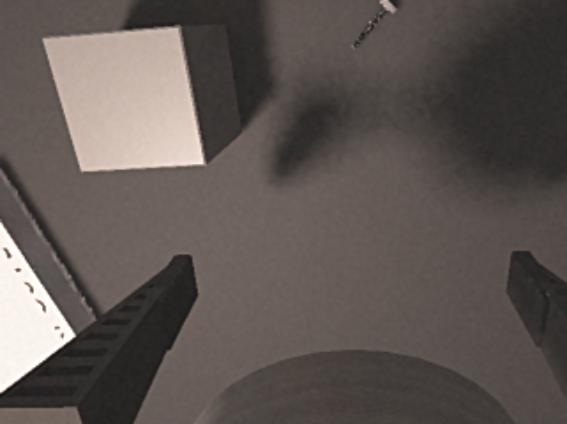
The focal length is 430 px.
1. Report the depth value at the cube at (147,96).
5.5 inches
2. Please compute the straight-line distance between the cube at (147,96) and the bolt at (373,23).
3.3 inches
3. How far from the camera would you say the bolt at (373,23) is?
6.0 inches
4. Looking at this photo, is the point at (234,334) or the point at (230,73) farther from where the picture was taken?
The point at (234,334)
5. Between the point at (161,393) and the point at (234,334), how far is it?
2.4 inches
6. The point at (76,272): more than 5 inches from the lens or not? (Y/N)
Y
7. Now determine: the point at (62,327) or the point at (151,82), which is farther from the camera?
The point at (62,327)
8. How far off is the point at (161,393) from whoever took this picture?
10.3 inches
